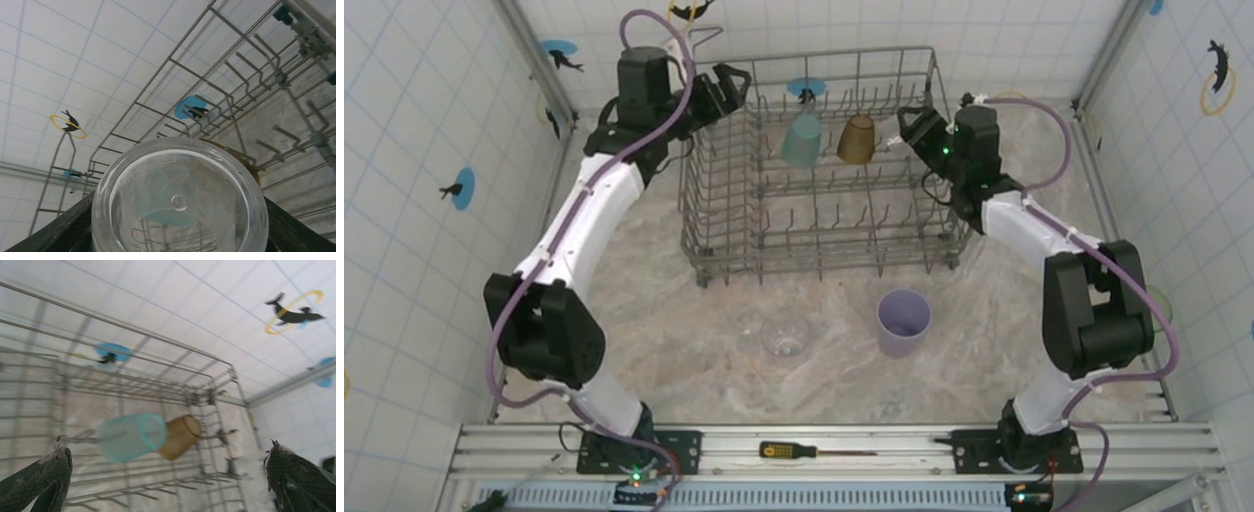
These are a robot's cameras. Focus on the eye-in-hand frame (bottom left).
Input: Which one is farther, camera-wise: the amber cup near (x=182, y=435) or the teal cup near (x=128, y=435)?
Output: the amber cup
Input: How much extra depth does the surface at (x=215, y=469) have over the surface at (x=304, y=479)? Report lengths in m.
Output: roughly 0.468 metres
Input: Hey, which is nearer the camera, the surface at (x=274, y=498) or the surface at (x=185, y=490)?
Output: the surface at (x=185, y=490)
Input: How far is the surface at (x=33, y=298) from where the picture was taken? Report lengths in m.
Output: roughly 0.338 metres
